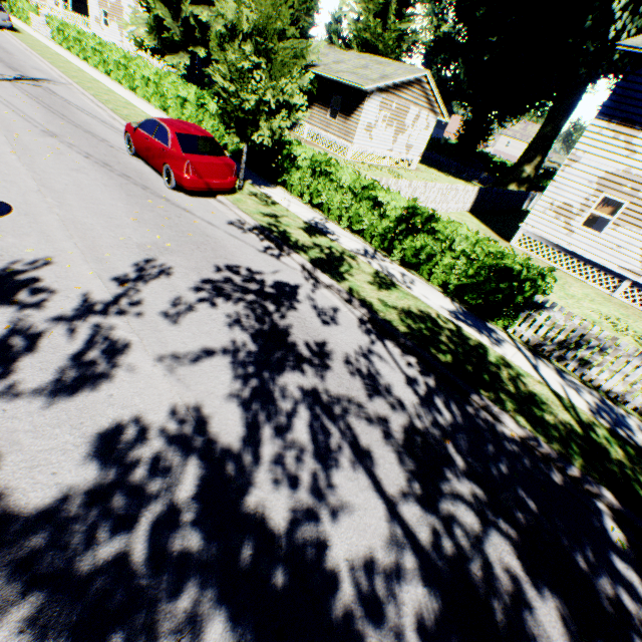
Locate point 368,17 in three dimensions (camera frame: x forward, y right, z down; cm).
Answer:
(2430, 361, -2297)

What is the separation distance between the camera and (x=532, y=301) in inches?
318

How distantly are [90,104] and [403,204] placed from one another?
52.7 feet

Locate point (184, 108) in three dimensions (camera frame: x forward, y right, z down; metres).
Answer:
(16.61, -7.08, -10.98)

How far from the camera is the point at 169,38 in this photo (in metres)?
26.5

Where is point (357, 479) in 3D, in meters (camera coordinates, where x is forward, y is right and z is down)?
(4.13, 0.47, 2.05)

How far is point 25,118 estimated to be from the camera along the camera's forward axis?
11.2 m

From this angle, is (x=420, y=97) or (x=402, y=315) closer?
(x=402, y=315)

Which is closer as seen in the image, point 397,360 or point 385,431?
point 385,431

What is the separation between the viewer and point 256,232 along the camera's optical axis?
30.5ft

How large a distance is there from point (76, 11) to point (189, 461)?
101134 millimetres

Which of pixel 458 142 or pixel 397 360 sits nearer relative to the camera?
pixel 397 360

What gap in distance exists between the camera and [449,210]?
1908cm

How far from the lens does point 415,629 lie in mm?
3096

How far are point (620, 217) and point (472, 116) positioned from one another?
100 ft

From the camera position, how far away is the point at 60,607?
8.36ft

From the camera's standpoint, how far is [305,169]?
39.5 feet

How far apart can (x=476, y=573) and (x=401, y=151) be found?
98.9 ft

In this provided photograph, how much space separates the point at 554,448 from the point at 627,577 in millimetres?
1754

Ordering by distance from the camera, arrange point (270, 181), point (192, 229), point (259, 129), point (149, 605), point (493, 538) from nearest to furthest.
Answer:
point (149, 605), point (493, 538), point (192, 229), point (259, 129), point (270, 181)

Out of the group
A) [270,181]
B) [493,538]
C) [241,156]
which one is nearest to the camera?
[493,538]

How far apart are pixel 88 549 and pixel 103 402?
5.34 ft

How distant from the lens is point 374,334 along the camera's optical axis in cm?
689
